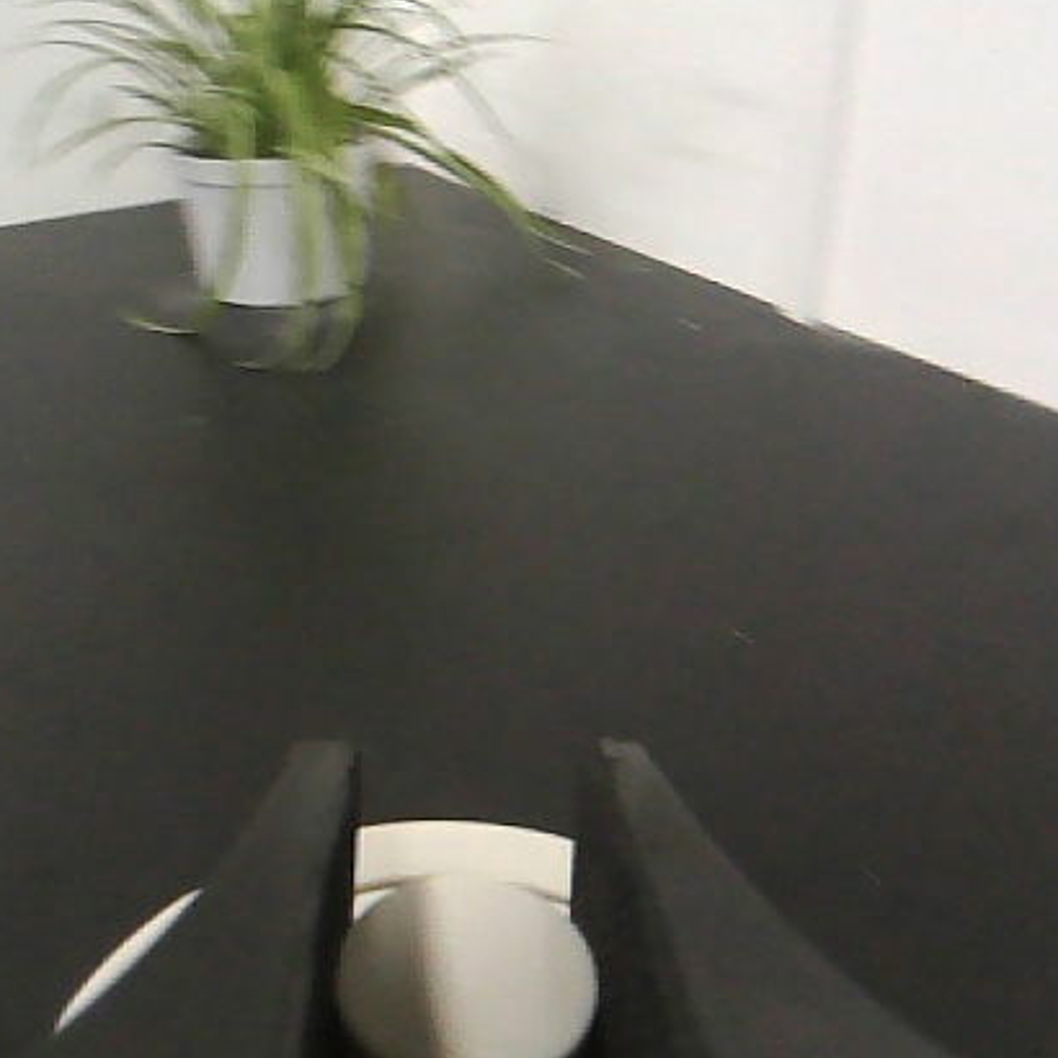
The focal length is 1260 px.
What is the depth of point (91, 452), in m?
0.851
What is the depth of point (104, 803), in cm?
53.5
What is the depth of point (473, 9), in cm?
136.1
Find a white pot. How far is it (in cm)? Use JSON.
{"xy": [269, 267], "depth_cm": 107.3}
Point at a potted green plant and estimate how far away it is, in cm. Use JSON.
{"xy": [274, 76], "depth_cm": 97.8}
